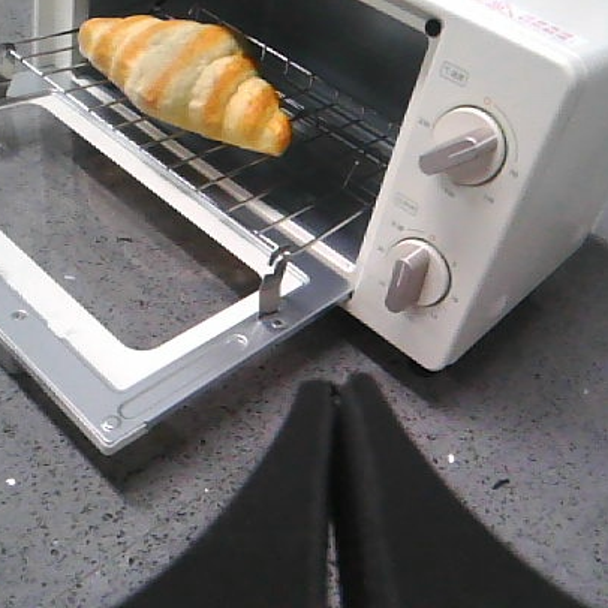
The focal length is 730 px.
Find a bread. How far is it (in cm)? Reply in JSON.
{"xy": [184, 72], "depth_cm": 41.0}
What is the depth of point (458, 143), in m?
0.315
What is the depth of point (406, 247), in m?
0.368
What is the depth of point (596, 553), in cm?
35.8
